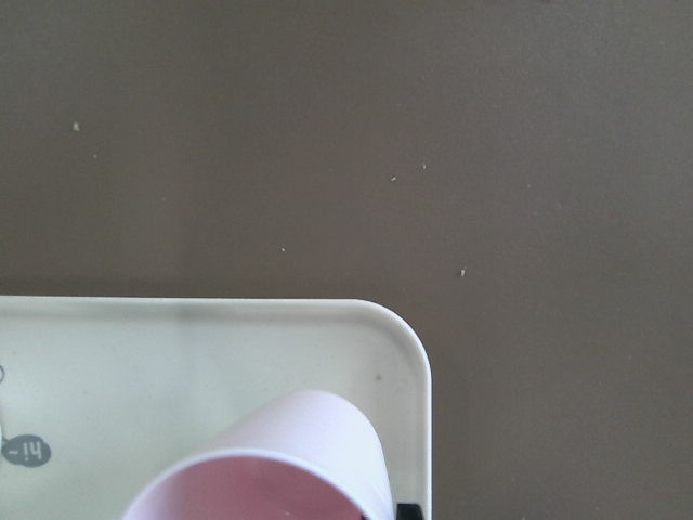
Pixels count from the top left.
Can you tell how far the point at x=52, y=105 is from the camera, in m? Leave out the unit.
0.262
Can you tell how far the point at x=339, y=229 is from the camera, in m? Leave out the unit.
0.236
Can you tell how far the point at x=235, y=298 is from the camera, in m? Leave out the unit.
0.242
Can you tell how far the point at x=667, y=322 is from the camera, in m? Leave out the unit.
0.212
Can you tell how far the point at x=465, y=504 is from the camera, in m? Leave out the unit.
0.221
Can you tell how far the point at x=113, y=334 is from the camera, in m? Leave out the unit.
0.249
